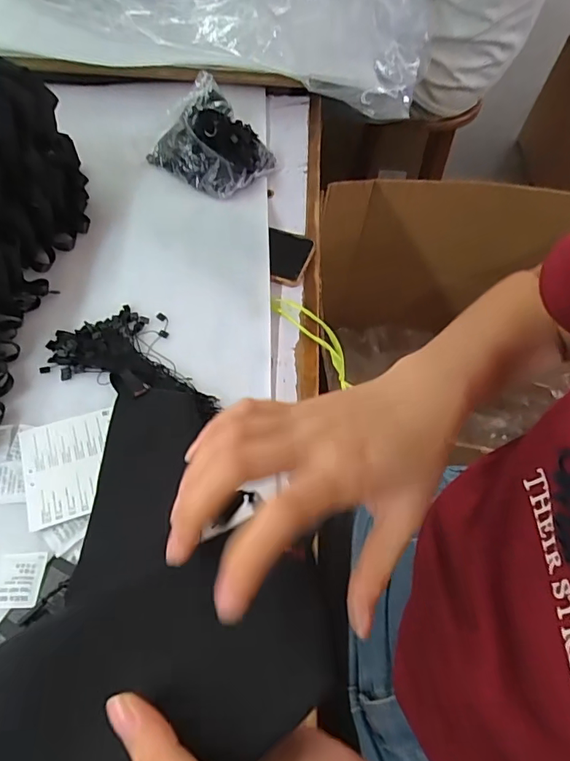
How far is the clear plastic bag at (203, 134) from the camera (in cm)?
65.1
